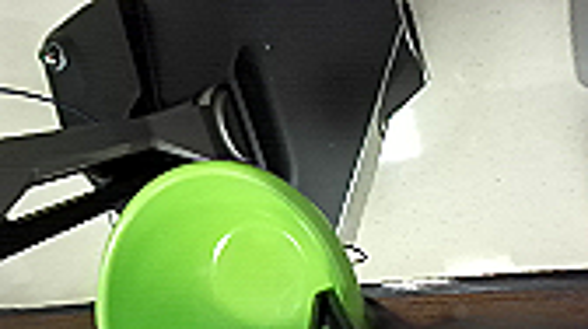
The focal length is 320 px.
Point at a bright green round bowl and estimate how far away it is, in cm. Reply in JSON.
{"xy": [222, 253], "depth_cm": 18.1}
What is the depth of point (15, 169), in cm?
23.6
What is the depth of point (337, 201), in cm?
42.5
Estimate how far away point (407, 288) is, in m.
0.777
